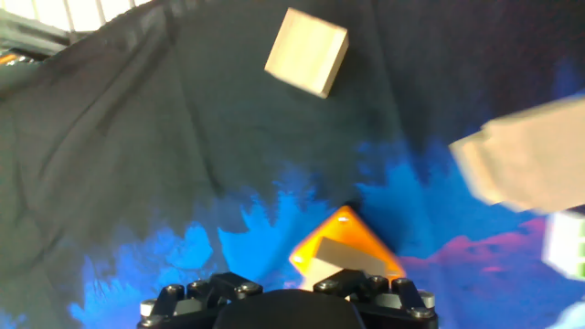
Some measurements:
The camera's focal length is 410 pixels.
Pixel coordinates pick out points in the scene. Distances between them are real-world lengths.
The estimated distance from pixel (x=561, y=44) to pixel (x=167, y=175) is 40.2 cm.
In camera coordinates, pixel (x=201, y=132) has a depth of 42.5 cm.
Pixel (x=242, y=90) is at a depth of 42.0 cm.
The camera is separated from pixel (x=167, y=175) by 43.0 cm.
The estimated depth of pixel (x=561, y=44) from the camera is 38.4 cm.
